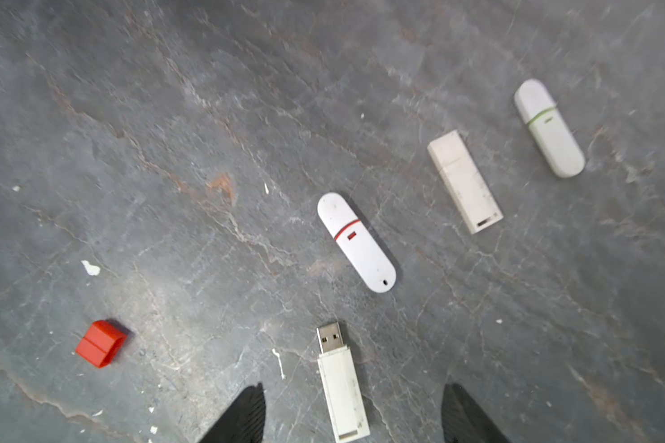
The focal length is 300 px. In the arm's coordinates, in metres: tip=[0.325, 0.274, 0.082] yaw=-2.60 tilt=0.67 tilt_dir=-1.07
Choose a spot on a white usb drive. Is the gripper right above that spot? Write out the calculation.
White usb drive: at (343, 394)
Going straight down, the gripper lands at: (351, 359)
Offset right in the image ≈ -0.005 m
Offset up in the image ≈ -0.016 m
Image right, in the arm's axes = (cos(yaw), sin(yaw)) = (cos(-2.60), sin(-2.60)) = (-0.857, -0.516)
Image up, in the arm's axes = (-sin(yaw), cos(yaw)) = (0.516, -0.857)
Move = offset right × image right + offset up × image up = -0.005 × (-0.857, -0.516) + (-0.016) × (0.516, -0.857) = (-0.004, 0.016) m
Target = tip + move = (0.325, 0.274) + (-0.004, 0.016) = (0.321, 0.290) m
Distance to move = √((-0.004)² + 0.016²) = 0.016 m
Lined up (within 0.02 m)? 0.016 < 0.02, so yes
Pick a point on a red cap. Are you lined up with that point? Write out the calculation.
Red cap: at (100, 344)
Going straight down, the gripper lands at: (351, 359)
Offset right in the image ≈ -0.130 m
Offset up in the image ≈ 0.007 m
Image right, in the arm's axes = (cos(yaw), sin(yaw)) = (cos(-2.60), sin(-2.60)) = (-0.857, -0.516)
Image up, in the arm's axes = (-sin(yaw), cos(yaw)) = (0.516, -0.857)
Move = offset right × image right + offset up × image up = -0.130 × (-0.857, -0.516) + 0.007 × (0.516, -0.857) = (0.115, 0.061) m
Target = tip + move = (0.325, 0.274) + (0.115, 0.061) = (0.440, 0.335) m
Distance to move = √(0.115² + 0.061²) = 0.130 m
Lined up (within 0.02 m)? 0.130 ≥ 0.02, so no
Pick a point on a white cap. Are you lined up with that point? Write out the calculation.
White cap: at (534, 101)
Going straight down, the gripper lands at: (351, 359)
Offset right in the image ≈ 0.110 m
Offset up in the image ≈ 0.139 m
Image right, in the arm's axes = (cos(yaw), sin(yaw)) = (cos(-2.60), sin(-2.60)) = (-0.857, -0.516)
Image up, in the arm's axes = (-sin(yaw), cos(yaw)) = (0.516, -0.857)
Move = offset right × image right + offset up × image up = 0.110 × (-0.857, -0.516) + 0.139 × (0.516, -0.857) = (-0.023, -0.176) m
Target = tip + move = (0.325, 0.274) + (-0.023, -0.176) = (0.302, 0.098) m
Distance to move = √((-0.023)² + (-0.176)²) = 0.177 m
Lined up (within 0.02 m)? 0.177 ≥ 0.02, so no
